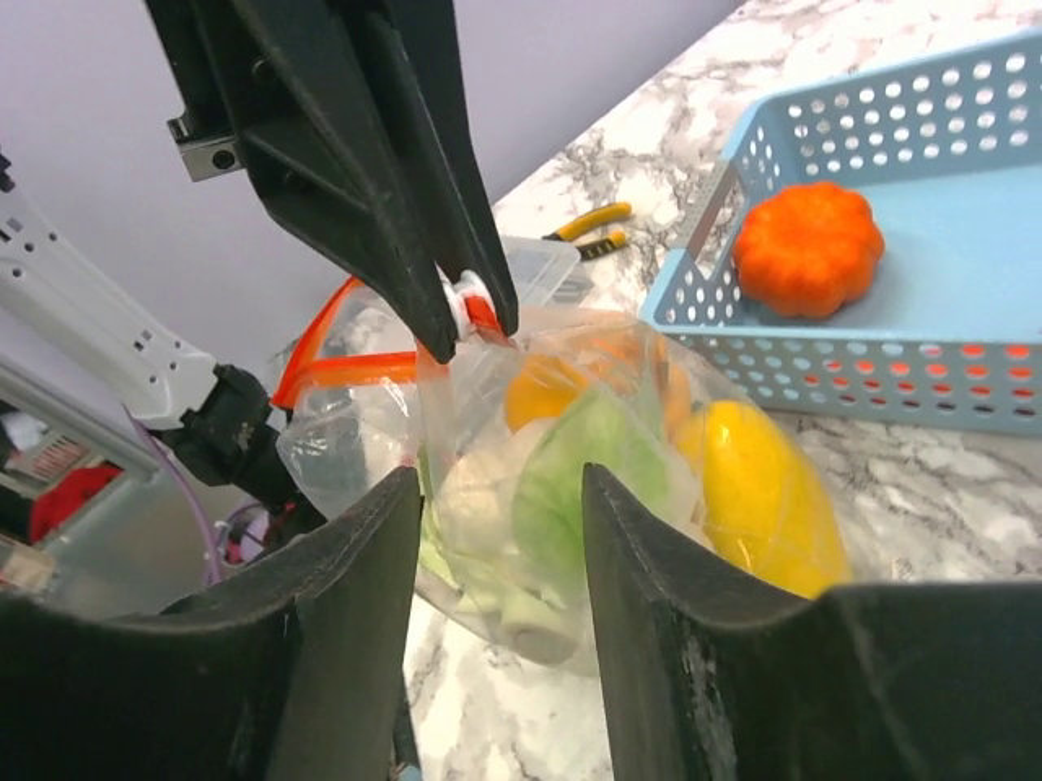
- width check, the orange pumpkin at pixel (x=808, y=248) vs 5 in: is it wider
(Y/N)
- N
